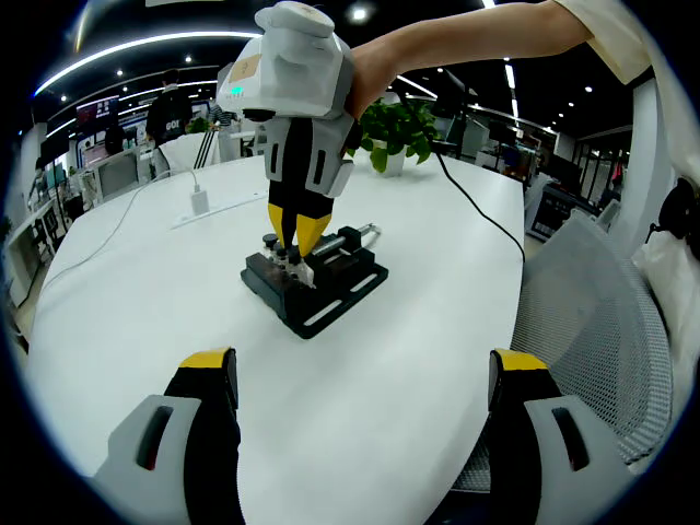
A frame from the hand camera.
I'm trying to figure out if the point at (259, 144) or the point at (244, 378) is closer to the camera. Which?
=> the point at (244, 378)
